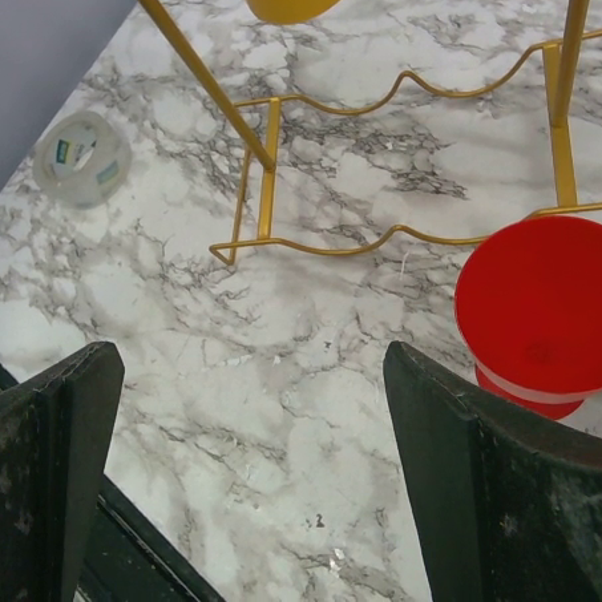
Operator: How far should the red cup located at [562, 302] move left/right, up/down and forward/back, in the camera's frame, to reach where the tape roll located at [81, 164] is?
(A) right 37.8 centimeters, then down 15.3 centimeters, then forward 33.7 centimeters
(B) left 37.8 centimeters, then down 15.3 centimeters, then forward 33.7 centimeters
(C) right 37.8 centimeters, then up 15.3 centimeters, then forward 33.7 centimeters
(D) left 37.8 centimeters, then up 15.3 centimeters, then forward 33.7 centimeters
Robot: (D)
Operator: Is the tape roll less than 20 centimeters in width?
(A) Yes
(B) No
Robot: (A)
